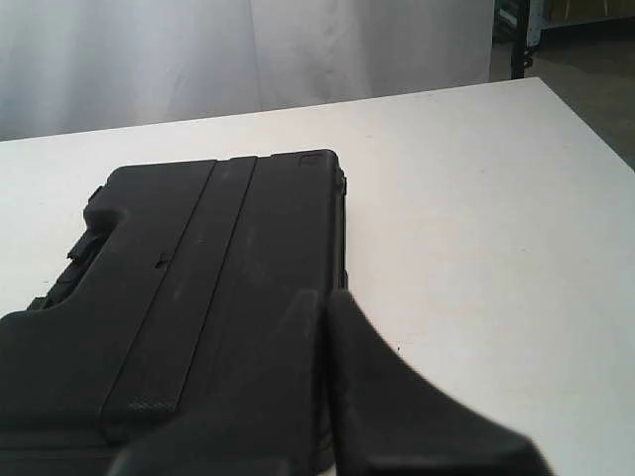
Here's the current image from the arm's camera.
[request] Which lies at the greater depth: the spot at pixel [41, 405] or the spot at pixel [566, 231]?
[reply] spot at pixel [566, 231]
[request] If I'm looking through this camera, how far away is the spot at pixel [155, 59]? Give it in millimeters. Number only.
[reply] 800
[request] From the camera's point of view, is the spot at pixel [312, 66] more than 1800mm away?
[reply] no
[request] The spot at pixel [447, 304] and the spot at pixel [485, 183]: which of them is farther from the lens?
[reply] spot at pixel [485, 183]
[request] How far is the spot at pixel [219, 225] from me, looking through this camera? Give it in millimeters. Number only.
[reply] 364
